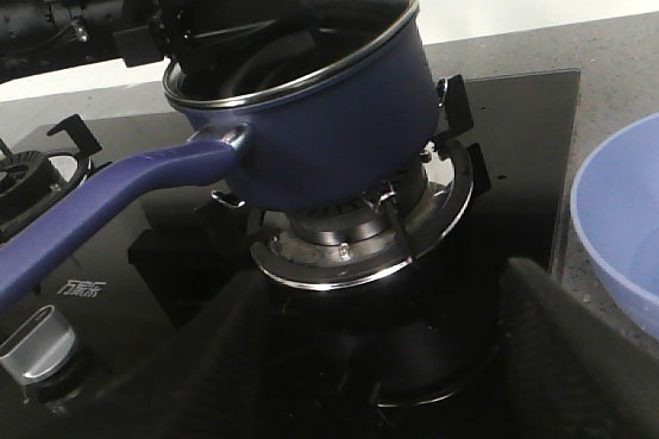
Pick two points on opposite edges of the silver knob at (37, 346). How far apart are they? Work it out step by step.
Real size ≈ 4.0 cm
Opposite edges: (19, 327), (59, 369)
Apparent size = sqrt((59 - 19)^2 + (369 - 327)^2) = 58 px
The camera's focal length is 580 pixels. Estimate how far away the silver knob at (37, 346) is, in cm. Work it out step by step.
Distance = focal length * real size / apparent size = 580 * 4.0 / 58 = 40.0 cm
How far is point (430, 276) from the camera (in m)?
0.366
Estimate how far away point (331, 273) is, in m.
0.383
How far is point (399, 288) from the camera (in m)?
0.365
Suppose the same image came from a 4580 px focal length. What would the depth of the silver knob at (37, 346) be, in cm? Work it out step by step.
Distance = focal length * real size / apparent size = 4580 * 4.0 / 58 = 315.9 cm
